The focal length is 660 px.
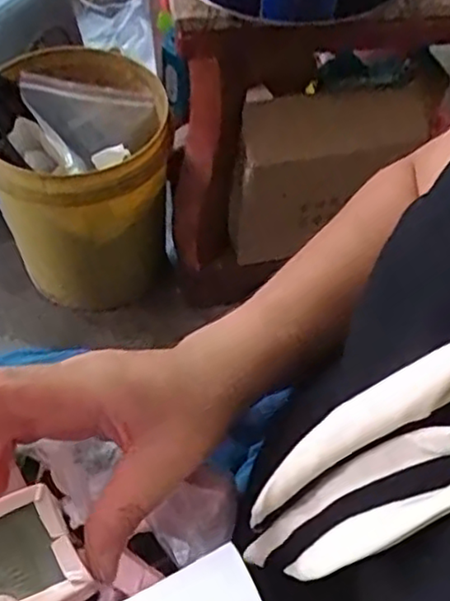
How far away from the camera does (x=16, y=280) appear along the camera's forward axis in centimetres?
121.6

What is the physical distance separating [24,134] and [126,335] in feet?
1.10

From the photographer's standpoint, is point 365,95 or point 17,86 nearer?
point 365,95

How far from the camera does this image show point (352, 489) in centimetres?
22.2

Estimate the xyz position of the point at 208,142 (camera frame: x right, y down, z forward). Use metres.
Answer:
(-0.023, -0.198, 0.930)

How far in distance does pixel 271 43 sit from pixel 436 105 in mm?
256

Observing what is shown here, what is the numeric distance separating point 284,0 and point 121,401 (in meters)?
0.58

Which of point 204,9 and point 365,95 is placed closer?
point 204,9

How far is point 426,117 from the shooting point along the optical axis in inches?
38.53

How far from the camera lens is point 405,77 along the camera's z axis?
0.91m

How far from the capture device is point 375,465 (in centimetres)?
21.6

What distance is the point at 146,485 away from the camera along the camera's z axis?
256mm

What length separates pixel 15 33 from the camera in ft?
3.98

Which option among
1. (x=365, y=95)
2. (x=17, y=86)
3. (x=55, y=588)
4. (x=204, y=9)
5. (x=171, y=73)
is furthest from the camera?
(x=171, y=73)

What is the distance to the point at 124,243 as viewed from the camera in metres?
1.08

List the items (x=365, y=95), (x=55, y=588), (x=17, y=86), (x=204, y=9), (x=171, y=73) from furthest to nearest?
(x=171, y=73) → (x=17, y=86) → (x=365, y=95) → (x=204, y=9) → (x=55, y=588)

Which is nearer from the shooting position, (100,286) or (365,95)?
(365,95)

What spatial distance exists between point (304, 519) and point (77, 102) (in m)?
0.94

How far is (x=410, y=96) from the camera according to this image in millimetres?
954

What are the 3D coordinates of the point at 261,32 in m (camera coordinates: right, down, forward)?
(0.039, -0.284, 0.805)

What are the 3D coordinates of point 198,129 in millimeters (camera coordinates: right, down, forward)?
(-36, -210, 911)

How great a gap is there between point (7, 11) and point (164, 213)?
1.355ft

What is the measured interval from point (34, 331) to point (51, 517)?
90.4 cm
